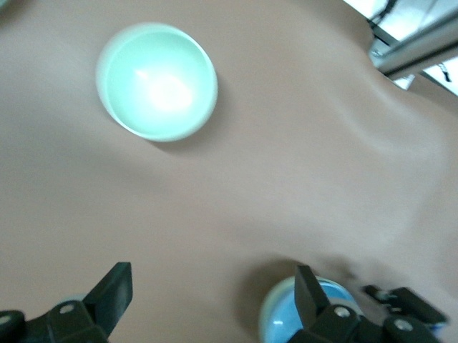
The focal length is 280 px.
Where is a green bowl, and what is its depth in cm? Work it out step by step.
Pixel: (158, 82)
Opposite edges: (118, 121), (196, 43)
Size in pixels = √((196 - 118)² + (121 - 43)²) = 110 px
True size ≈ 13.5 cm
Distance = focal length × true size / size in pixels = 280 × 13.5 / 110 = 34.4 cm
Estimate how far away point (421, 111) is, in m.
0.42
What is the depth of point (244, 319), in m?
0.41
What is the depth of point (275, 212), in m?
0.41
